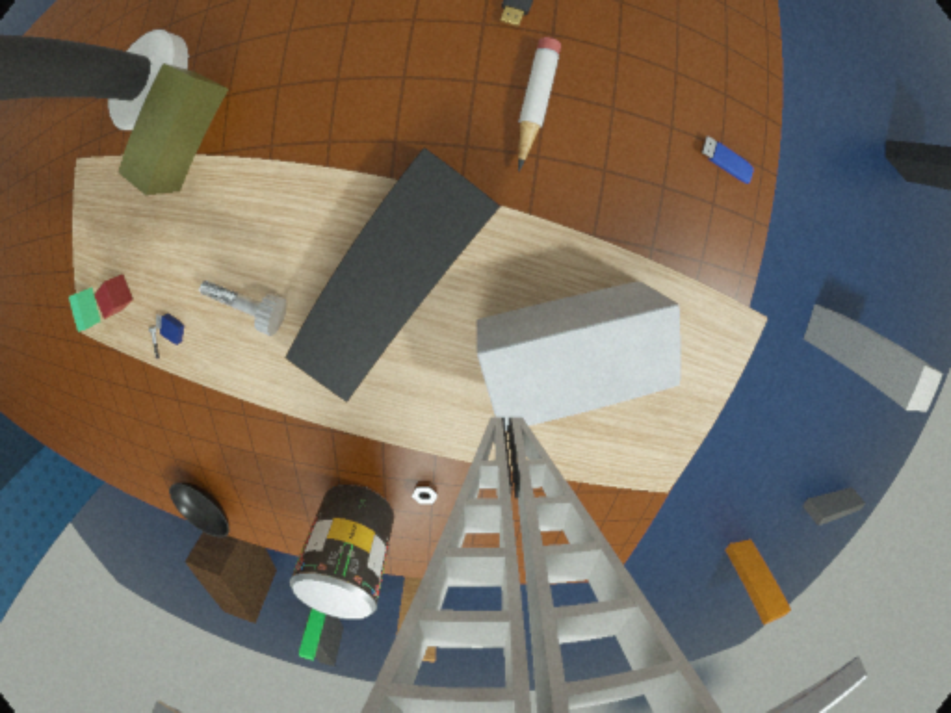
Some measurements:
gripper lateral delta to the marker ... Right 0.026 metres.
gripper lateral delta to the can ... Left 0.113 metres.
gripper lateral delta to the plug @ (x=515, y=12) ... Right 0.014 metres.
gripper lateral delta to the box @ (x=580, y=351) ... Right 0.047 metres.
